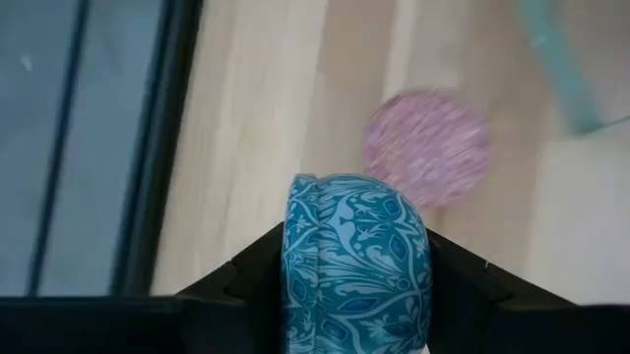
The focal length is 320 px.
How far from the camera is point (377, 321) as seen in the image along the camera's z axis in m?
0.072

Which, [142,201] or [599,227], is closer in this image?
[599,227]

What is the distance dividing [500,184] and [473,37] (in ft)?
0.294

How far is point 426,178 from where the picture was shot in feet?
0.511

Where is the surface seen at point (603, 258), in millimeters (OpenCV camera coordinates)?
(152, 41, 167)

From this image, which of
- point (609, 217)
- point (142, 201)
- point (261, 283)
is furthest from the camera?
point (142, 201)

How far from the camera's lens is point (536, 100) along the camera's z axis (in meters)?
0.181

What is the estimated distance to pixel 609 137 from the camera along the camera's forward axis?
0.561 feet

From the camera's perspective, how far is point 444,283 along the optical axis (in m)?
0.076

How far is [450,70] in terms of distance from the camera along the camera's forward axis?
0.632 feet

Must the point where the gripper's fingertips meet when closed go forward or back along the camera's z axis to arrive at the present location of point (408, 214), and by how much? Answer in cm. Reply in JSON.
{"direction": "back", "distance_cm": 2.3}

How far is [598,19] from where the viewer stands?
176 mm

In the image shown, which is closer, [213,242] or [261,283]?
[261,283]

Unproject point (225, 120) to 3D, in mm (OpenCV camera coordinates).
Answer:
(-65, -42, 225)

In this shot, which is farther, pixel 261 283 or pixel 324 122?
pixel 324 122

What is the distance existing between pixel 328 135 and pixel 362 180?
4.56 inches

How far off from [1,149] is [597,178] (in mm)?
1985

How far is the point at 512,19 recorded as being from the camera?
0.187 meters

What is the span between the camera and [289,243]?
0.076 m

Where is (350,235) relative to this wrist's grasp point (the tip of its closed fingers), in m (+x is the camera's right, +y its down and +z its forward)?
(-0.002, -0.006, -0.032)

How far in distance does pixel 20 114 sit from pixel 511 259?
6.198 feet

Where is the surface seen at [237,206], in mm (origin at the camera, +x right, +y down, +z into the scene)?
(-55, 18, 218)

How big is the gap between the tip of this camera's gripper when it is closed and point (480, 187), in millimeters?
114

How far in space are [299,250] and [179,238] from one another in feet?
0.594

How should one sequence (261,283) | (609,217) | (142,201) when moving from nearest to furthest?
(261,283)
(609,217)
(142,201)

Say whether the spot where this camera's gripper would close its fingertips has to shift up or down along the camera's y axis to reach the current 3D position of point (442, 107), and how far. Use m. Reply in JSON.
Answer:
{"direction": "up", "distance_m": 0.054}

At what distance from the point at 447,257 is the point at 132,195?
213 millimetres
